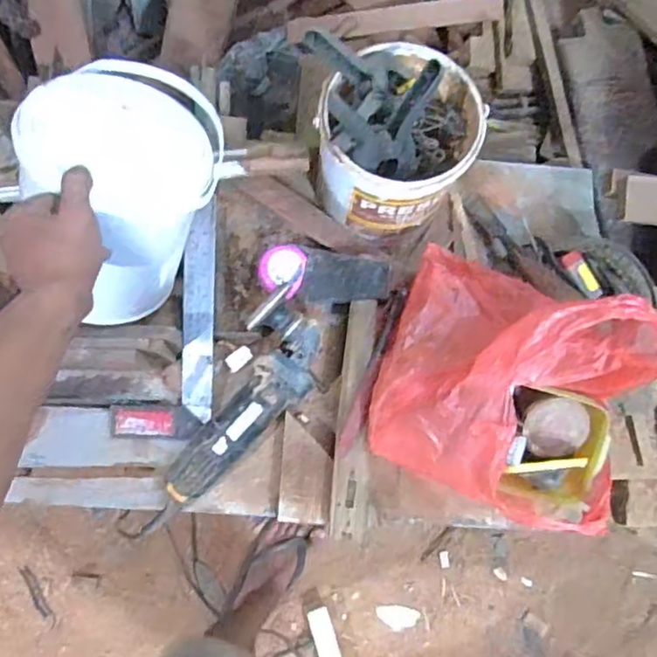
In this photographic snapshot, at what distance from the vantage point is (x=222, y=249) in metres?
0.825

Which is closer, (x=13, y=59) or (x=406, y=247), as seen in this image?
(x=406, y=247)

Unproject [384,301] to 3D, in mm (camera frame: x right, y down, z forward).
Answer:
(72, -34, 781)

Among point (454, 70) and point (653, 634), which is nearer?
point (454, 70)

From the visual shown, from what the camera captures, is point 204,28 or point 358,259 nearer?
point 358,259

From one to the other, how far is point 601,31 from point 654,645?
49.25 inches

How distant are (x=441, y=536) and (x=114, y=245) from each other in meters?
0.988

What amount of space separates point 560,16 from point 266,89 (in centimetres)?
54.2

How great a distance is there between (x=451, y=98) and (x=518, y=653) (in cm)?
114.8

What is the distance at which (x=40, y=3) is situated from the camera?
41.97 inches

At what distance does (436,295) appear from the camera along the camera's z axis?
2.299 feet

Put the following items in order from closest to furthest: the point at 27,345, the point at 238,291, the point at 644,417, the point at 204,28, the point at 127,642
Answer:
the point at 27,345, the point at 238,291, the point at 644,417, the point at 204,28, the point at 127,642

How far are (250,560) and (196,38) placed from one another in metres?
1.006

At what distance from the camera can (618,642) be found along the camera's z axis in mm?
1332

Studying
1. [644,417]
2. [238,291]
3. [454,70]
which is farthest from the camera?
[644,417]

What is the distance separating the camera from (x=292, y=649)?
122.5 centimetres

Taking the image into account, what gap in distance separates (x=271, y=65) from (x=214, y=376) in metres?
0.692

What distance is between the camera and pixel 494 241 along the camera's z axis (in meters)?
0.845

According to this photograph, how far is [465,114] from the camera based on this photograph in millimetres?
728

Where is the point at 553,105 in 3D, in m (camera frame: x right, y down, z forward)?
(0.364, -0.362, 0.993)

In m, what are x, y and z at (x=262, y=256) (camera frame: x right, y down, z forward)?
(-0.088, -0.096, 0.817)

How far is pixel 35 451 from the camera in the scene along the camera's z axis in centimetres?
76.7

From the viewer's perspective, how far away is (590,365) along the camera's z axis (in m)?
0.636
